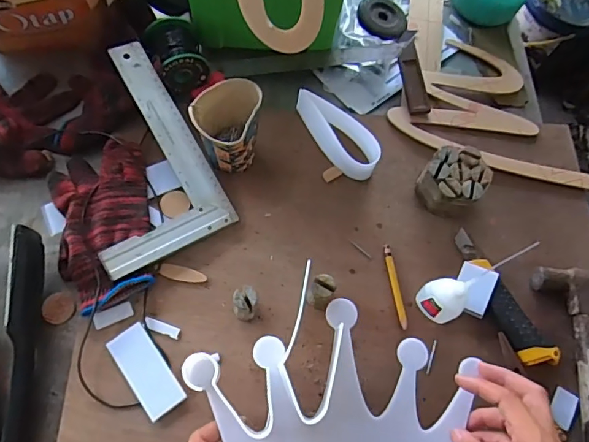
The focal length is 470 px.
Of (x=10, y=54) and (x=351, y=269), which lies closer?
(x=351, y=269)

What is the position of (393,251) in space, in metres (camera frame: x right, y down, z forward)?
(0.115, 0.035, 0.547)

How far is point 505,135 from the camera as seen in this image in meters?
0.620

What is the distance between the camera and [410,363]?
461 millimetres

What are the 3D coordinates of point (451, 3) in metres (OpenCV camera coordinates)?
(0.240, -0.332, 0.718)

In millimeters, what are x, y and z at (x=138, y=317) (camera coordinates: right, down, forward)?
(-163, 101, 493)

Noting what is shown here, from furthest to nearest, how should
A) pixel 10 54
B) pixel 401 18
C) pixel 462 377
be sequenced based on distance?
pixel 401 18
pixel 10 54
pixel 462 377

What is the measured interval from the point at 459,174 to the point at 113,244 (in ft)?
1.287

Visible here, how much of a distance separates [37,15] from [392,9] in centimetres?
47.7

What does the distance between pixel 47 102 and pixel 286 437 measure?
497mm

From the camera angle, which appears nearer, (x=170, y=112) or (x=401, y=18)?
(x=170, y=112)

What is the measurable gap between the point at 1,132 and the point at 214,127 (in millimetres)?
258

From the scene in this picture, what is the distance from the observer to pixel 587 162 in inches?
54.18

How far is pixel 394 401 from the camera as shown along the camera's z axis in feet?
1.478

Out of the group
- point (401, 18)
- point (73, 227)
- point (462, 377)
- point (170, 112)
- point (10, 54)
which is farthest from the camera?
point (401, 18)

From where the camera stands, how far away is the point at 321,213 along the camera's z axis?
0.559 metres

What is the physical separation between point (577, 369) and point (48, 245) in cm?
59.0

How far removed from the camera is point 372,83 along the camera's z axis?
0.643 meters

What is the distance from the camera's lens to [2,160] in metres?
0.551

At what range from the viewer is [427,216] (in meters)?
0.568

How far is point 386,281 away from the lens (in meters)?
0.532

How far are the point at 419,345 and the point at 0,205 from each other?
0.493m

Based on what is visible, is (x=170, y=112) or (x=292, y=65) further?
(x=292, y=65)
